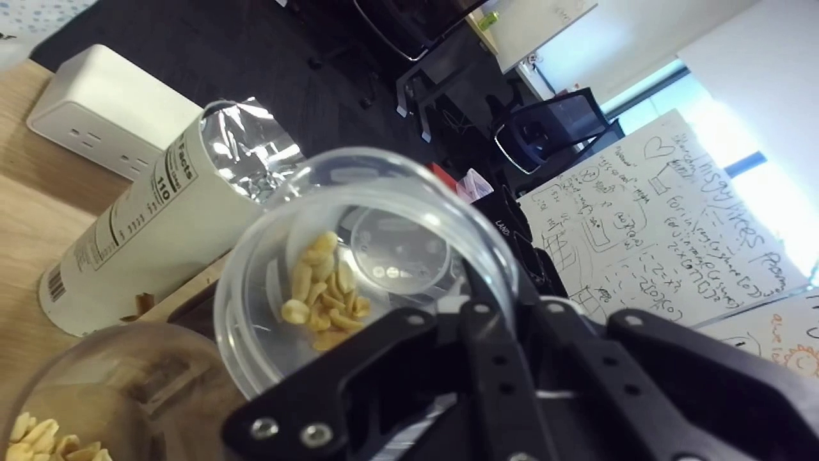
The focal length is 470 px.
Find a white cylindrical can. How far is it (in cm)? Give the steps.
Location: (177, 219)
Endpoints: (113, 204), (188, 279)
Apparent size = sqrt((188 - 113)^2 + (279 - 204)^2) = 106 px
True size ≈ 5.9 cm
Depth = focal length * true size / apparent size = 470 * 5.9 / 106 = 26.2 cm
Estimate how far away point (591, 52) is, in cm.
420.7
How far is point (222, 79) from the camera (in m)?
2.00
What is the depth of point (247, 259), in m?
0.16
